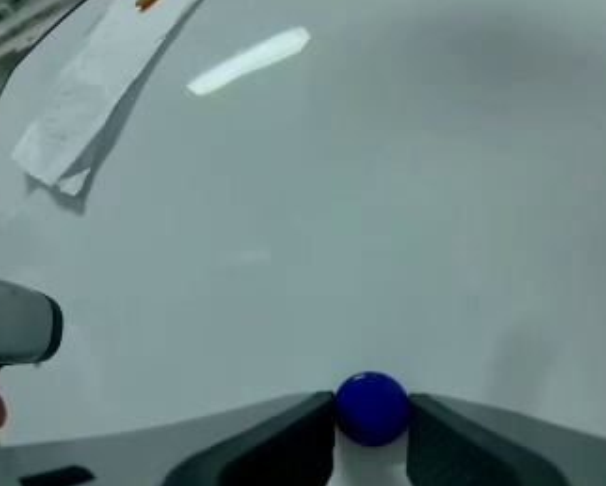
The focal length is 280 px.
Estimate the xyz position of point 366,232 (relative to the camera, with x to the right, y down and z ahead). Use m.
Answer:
(0.026, -0.004, 0.116)

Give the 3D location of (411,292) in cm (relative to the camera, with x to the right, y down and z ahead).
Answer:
(4.2, 1.9, 10.4)

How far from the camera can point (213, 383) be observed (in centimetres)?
12.7

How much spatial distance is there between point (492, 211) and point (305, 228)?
7.9 cm

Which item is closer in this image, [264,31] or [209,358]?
[209,358]

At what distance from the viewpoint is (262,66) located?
0.526 ft

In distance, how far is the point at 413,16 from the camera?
133mm

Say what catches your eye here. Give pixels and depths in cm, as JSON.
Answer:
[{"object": "blue magnet", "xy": [371, 404], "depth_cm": 10.0}, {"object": "whiteboard", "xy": [475, 159], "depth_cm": 10.5}]

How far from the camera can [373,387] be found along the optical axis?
103mm

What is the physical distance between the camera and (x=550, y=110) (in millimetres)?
96

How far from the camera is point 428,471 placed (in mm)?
78

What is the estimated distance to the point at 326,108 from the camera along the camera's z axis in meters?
0.137

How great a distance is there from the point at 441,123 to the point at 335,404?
131 mm

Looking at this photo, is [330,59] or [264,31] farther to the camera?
[264,31]

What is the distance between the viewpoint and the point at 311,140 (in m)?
0.135

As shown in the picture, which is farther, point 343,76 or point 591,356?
point 343,76

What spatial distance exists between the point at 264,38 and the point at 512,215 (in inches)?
7.06

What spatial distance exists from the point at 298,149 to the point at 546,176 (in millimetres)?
114
